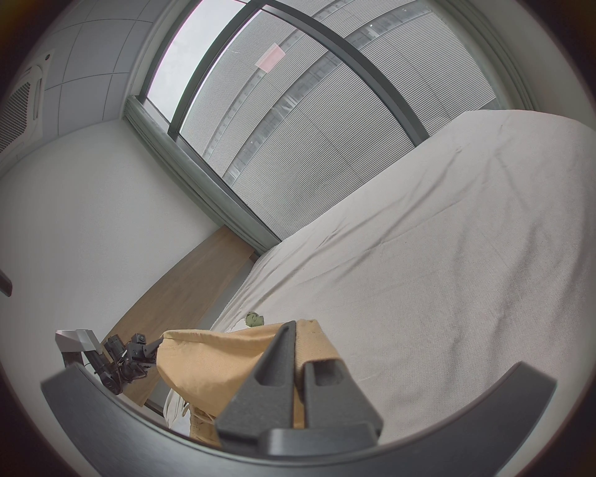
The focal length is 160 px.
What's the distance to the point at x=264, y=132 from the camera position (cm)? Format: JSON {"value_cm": 109.8}
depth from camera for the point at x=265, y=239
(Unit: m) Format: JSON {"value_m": 1.434}
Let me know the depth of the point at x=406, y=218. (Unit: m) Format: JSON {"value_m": 0.387}
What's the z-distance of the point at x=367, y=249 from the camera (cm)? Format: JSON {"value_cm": 42.8}
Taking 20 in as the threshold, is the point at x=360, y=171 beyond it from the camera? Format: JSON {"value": true}
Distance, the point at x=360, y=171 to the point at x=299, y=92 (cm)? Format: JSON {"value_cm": 71.8}
